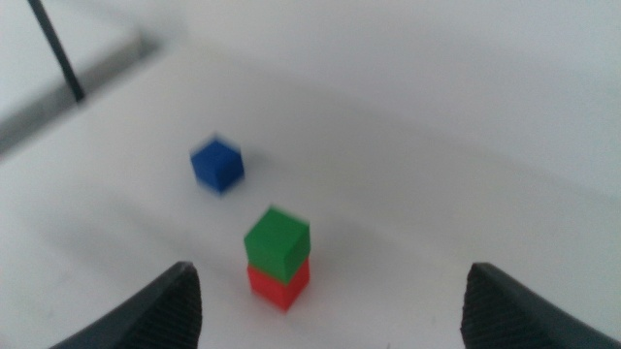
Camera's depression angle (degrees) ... 47
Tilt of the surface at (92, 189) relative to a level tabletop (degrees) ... 0
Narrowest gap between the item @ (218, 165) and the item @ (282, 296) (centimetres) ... 15.4
